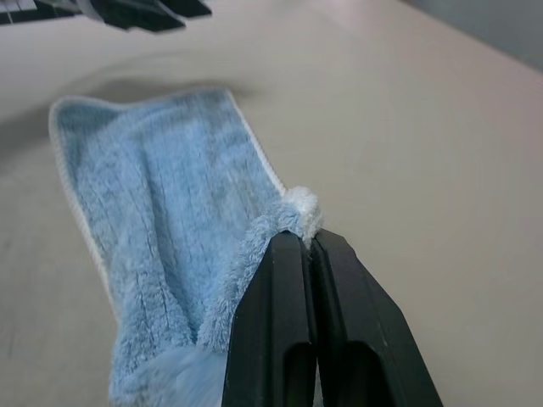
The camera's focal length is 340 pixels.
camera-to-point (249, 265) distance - 4.0 inches
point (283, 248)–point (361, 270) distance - 0.7 inches
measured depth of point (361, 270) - 2.8 inches
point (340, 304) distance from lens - 2.5 inches
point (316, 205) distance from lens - 3.9 inches
